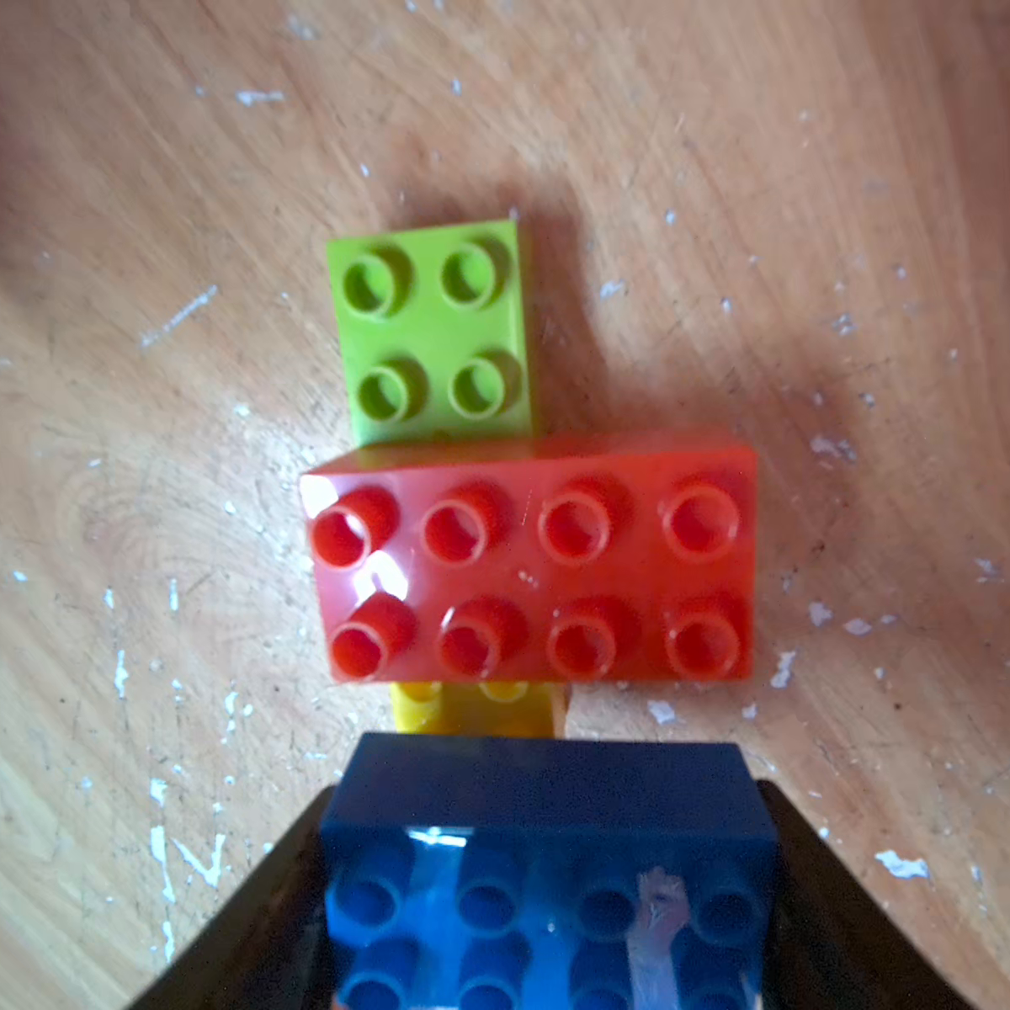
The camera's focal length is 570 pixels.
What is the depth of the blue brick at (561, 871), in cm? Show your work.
True size ≈ 5.6 cm
Opposite edges: (328, 871), (773, 871)
Size in pixels = 773 - 328 = 445 px
Depth = focal length * true size / size in pixels = 570 * 5.6 / 445 = 7.2 cm
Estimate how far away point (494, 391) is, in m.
0.09
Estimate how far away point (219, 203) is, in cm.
11.1
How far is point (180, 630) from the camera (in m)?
0.14
